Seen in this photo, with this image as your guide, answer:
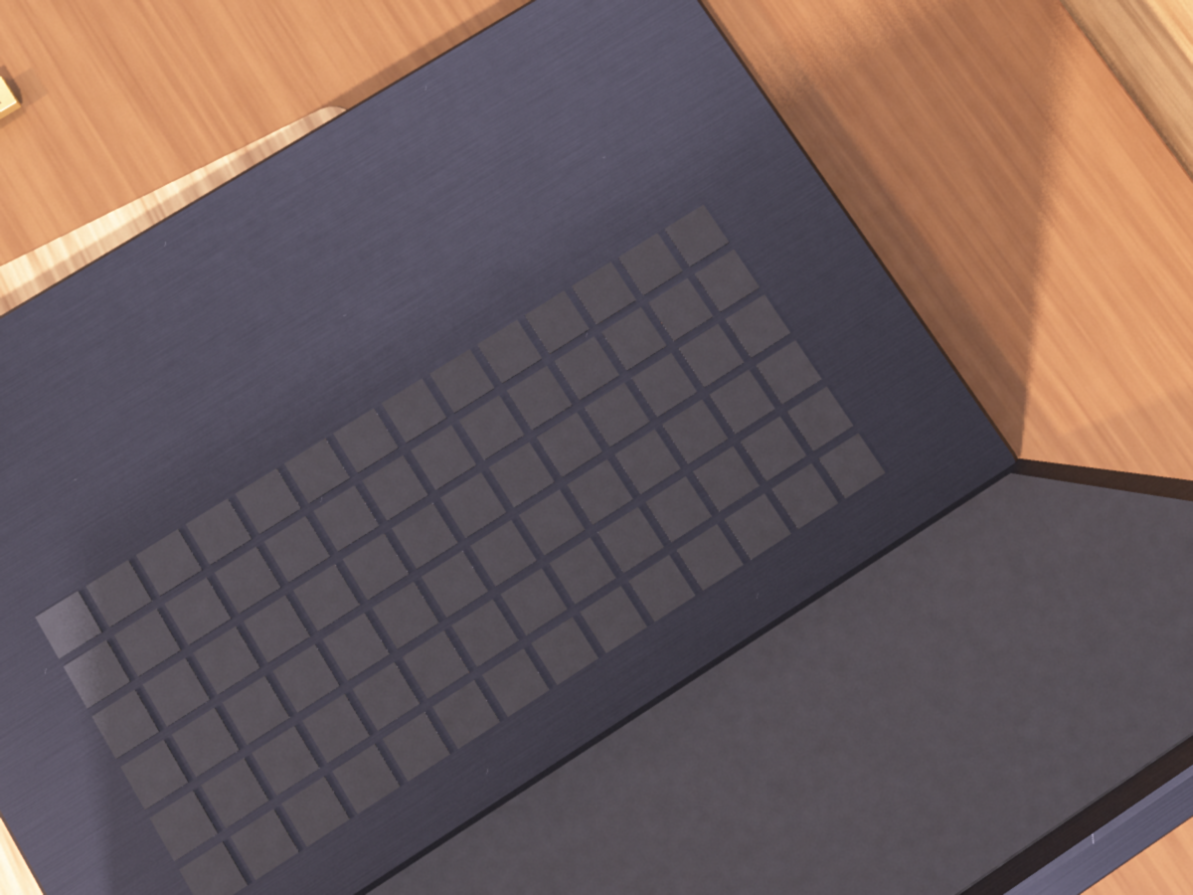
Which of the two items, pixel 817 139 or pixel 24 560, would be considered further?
pixel 817 139

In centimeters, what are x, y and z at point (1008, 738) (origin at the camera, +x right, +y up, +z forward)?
(8.6, -6.1, 27.8)

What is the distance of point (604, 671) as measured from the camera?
43.8 cm

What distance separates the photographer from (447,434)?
0.449m

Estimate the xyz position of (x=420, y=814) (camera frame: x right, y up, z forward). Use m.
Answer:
(-0.057, -0.119, 0.431)

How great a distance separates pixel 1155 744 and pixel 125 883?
1.061 feet

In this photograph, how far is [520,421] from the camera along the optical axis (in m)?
0.451

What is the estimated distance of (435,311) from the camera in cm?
45.6

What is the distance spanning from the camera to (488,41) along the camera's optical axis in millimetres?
472

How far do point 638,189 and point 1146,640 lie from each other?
0.803 ft

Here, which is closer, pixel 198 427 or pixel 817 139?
pixel 198 427

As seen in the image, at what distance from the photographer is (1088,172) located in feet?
1.568

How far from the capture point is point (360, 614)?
441 millimetres

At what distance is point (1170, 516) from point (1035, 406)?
0.439 ft

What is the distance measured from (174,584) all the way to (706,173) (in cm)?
22.8

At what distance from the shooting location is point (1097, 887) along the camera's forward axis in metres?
0.440

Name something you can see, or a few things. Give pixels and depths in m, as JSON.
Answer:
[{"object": "laptop", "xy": [559, 526], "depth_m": 0.444}]
